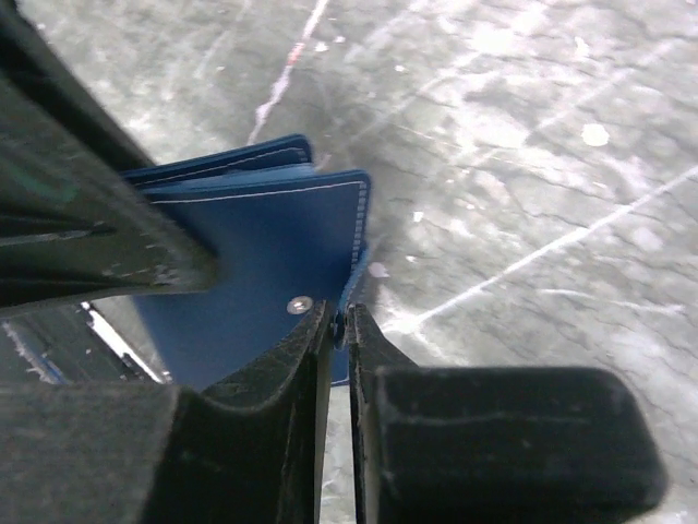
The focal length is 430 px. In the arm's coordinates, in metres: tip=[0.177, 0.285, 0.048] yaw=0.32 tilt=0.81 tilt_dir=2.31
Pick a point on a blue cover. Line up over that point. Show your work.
Blue cover: at (285, 224)
Going straight down, the gripper lands at: (385, 285)
Offset right in the picture ≈ -0.016 m
Offset up in the picture ≈ 0.030 m
Picture right, in the arm's axes = (cos(yaw), sin(yaw)) = (cos(0.32), sin(0.32)) = (0.949, 0.315)
Picture up, in the arm's axes = (-sin(yaw), cos(yaw)) = (-0.315, 0.949)
Move = offset right × picture right + offset up × picture up = -0.016 × (0.949, 0.315) + 0.030 × (-0.315, 0.949) = (-0.025, 0.023) m
Goal = tip + move = (0.177, 0.285) + (-0.025, 0.023) = (0.152, 0.308) m
Length of the move = √((-0.025)² + 0.023²) = 0.034 m
Lined up before the move (within 0.02 m)? 0.034 ≥ 0.02, so no
